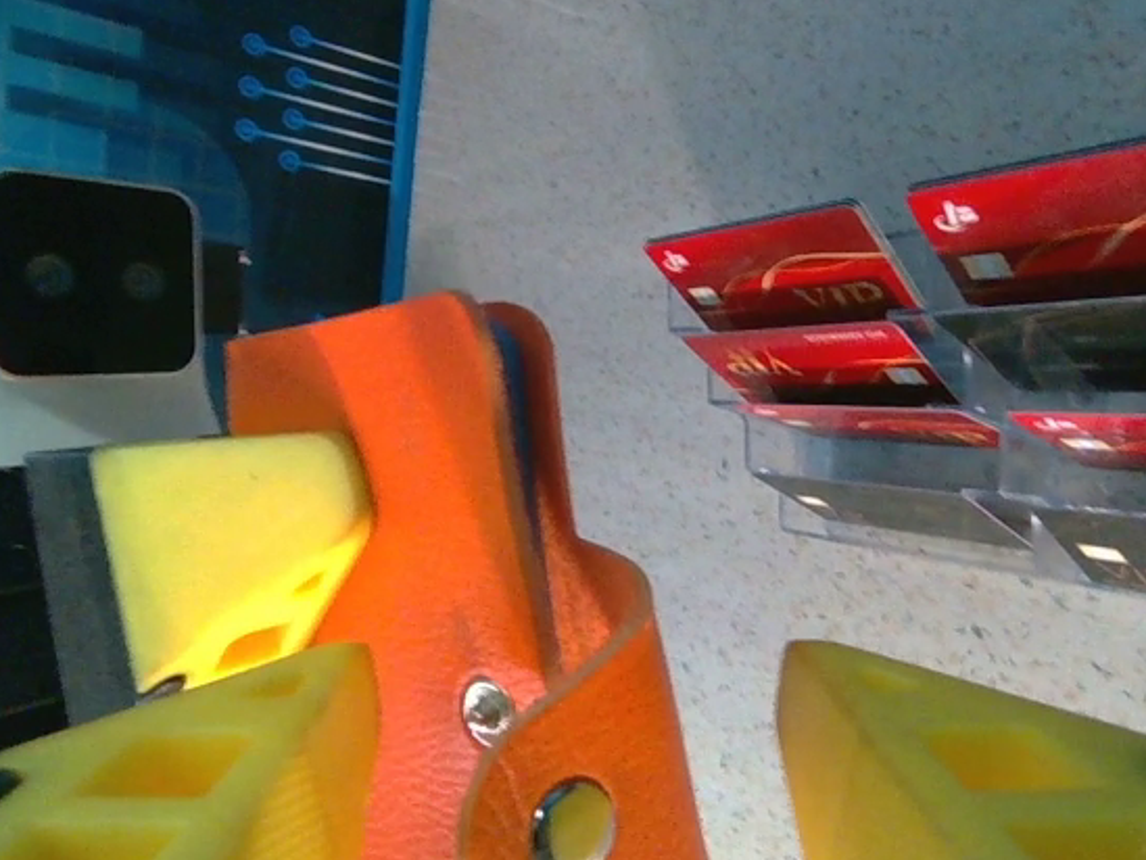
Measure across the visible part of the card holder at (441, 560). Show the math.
Real size ≈ 6.1 cm
Opposite edges: (380, 308), (531, 814)
Apparent size = √((531 - 380)² + (814 - 308)²) = 528 px
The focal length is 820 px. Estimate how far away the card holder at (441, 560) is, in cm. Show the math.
Distance = focal length × real size / apparent size = 820 × 6.1 / 528 = 9.5 cm
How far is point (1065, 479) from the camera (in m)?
0.248
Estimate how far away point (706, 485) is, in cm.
40.7
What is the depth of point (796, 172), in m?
0.375
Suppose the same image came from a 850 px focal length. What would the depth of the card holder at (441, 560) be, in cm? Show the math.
Distance = focal length × real size / apparent size = 850 × 6.1 / 528 = 9.8 cm
